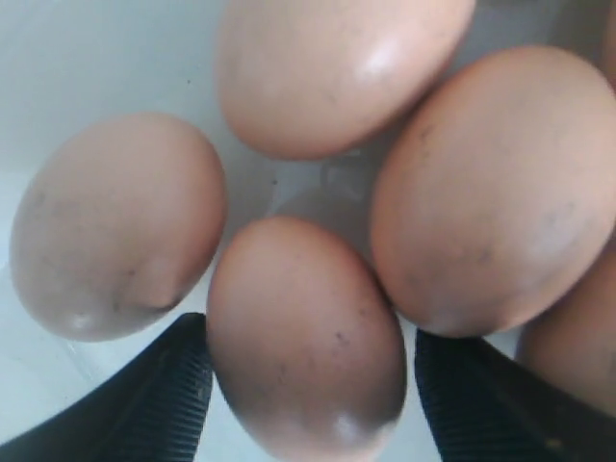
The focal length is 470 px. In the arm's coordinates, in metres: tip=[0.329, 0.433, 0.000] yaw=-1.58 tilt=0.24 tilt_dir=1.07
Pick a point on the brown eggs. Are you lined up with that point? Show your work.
Brown eggs: pixel (308, 346)
Going straight down, the gripper lands at: (312, 345)
Offset right in the picture: about 0.004 m
Offset up in the picture: about 0.016 m
Picture right, in the arm's axes = (cos(yaw), sin(yaw)) = (cos(-1.58), sin(-1.58)) = (-0.009, -1.000)
Picture up, in the arm's axes = (-sin(yaw), cos(yaw)) = (1.000, -0.009)
Move = offset right * picture right + offset up * picture up = 0.004 * (-0.009, -1.000) + 0.016 * (1.000, -0.009) = (0.016, -0.004) m
Goal = tip + move = (0.329, 0.433) + (0.016, -0.004) = (0.345, 0.429) m
Distance to move = sqrt(0.016^2 + (-0.004)^2) = 0.016 m
Lined up (within 0.02 m)? 0.016 < 0.02, so yes
